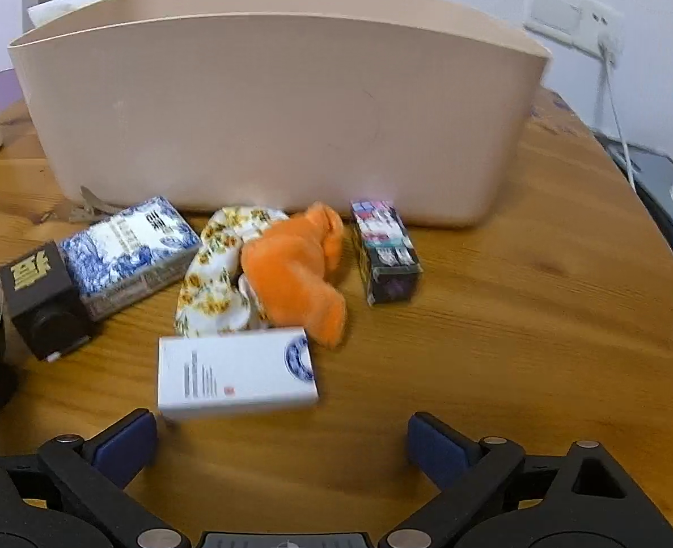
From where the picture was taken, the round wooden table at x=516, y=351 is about 0.189 m away.
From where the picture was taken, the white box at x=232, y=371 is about 0.146 m away.
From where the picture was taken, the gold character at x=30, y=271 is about 0.149 m away.
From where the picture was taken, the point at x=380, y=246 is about 0.190 m away.
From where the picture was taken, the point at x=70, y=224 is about 0.222 m away.
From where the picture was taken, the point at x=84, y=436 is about 0.132 m away.
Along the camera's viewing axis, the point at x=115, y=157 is 0.194 m out.
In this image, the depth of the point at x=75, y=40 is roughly 0.142 m.
